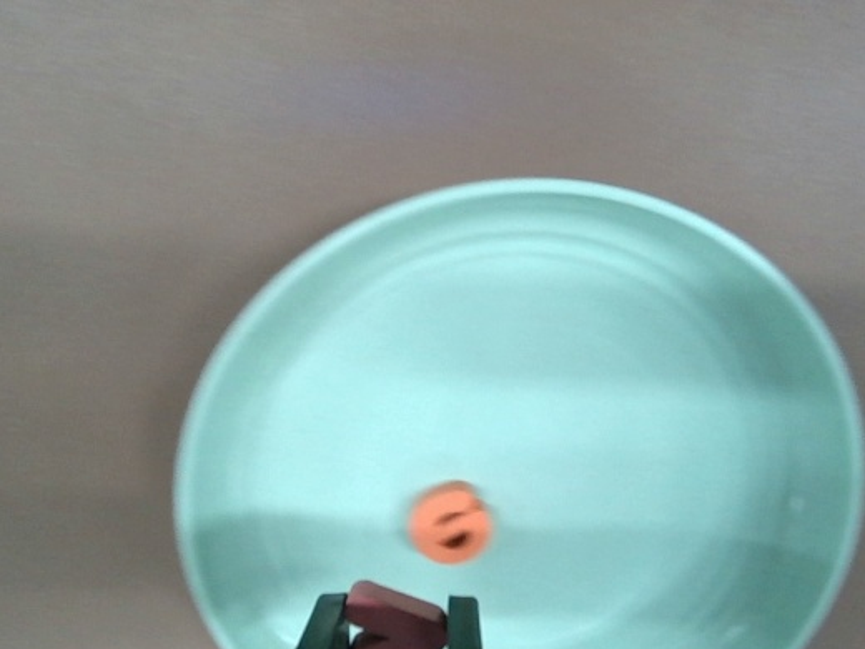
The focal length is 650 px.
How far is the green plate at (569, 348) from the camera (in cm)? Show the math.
Physical size ≈ 19.0 cm
Opposite edges: (197, 388), (862, 492)
Size in pixels = √((862 - 197)² + (492 - 388)²) = 673 px
Depth = focal length × physical size / size in pixels = 650 × 19.0 / 673 = 18.4 cm
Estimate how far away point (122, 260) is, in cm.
18.7
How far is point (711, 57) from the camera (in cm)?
17.3
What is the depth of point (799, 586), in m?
0.200
